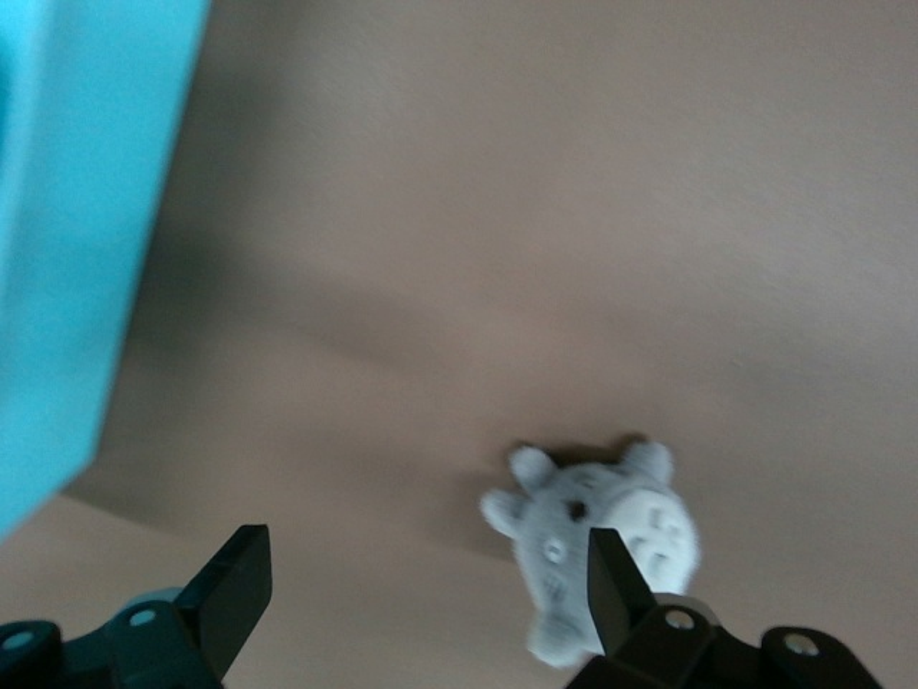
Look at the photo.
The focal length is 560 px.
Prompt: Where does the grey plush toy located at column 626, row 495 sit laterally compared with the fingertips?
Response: That's 8.8 cm right.

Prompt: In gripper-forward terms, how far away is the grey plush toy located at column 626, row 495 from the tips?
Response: About 10.1 cm.

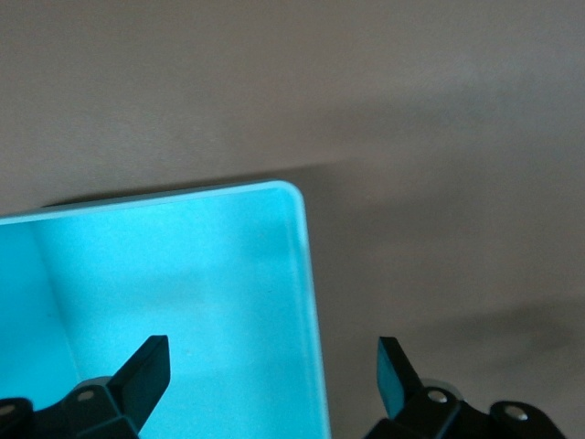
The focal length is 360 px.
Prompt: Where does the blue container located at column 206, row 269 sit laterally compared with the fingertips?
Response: That's 7.0 cm left.

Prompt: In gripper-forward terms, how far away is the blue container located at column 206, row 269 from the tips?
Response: About 15.4 cm.

